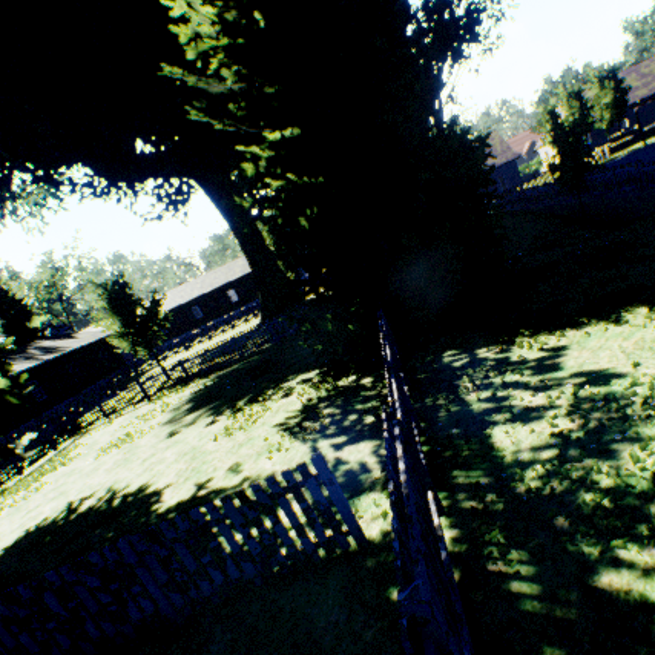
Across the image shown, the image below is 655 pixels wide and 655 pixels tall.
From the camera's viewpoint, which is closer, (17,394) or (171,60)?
(17,394)

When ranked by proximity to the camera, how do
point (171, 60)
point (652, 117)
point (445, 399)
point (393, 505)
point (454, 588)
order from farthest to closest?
point (652, 117)
point (171, 60)
point (445, 399)
point (454, 588)
point (393, 505)

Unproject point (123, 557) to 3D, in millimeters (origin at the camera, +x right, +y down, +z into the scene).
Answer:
(-2368, 2739, 5975)

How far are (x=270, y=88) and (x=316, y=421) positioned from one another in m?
8.19

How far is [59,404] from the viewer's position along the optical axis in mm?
41123

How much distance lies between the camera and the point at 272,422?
41.3ft

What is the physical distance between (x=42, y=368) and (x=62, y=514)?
104 ft

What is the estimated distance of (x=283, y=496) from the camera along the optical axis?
222 inches

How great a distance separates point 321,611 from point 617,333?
645 centimetres

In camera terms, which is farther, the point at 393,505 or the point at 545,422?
the point at 545,422

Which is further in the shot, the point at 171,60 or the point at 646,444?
the point at 171,60

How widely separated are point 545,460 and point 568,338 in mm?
3909

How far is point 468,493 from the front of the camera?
18.7 feet

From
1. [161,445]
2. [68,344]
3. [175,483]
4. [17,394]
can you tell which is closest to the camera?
[175,483]

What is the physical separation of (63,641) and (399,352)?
8968mm

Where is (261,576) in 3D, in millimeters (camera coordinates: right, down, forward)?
(-803, 3145, 6136)

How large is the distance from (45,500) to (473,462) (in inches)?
588

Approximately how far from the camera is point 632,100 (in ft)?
196

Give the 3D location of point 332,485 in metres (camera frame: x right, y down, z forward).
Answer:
(0.08, 1.83, 5.56)

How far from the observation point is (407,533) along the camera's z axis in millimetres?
3305

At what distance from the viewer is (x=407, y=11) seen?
2468 cm

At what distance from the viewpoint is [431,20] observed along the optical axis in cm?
3247

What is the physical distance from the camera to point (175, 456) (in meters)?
13.9
